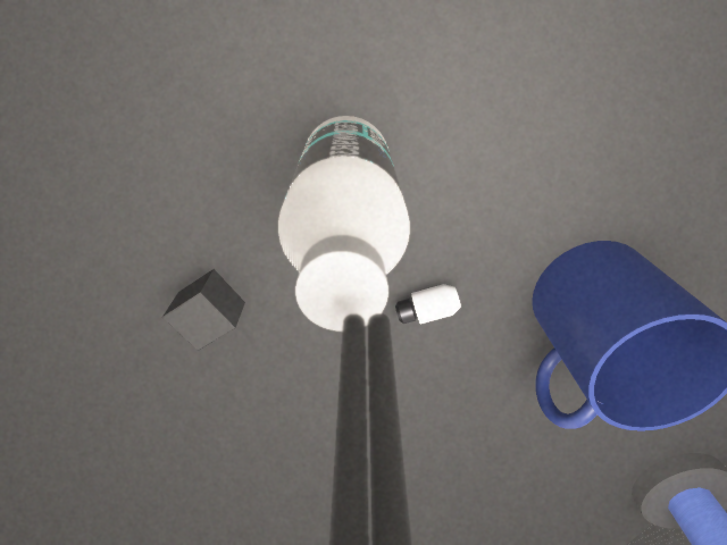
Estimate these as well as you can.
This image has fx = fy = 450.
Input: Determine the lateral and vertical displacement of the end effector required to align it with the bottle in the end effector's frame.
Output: Left 7 millimetres / up 21 millimetres
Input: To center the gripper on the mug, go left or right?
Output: Right
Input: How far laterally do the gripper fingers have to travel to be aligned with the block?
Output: Left 106 millimetres
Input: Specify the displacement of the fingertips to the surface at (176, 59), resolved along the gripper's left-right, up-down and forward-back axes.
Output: Left 108 millimetres / up 63 millimetres / forward 183 millimetres
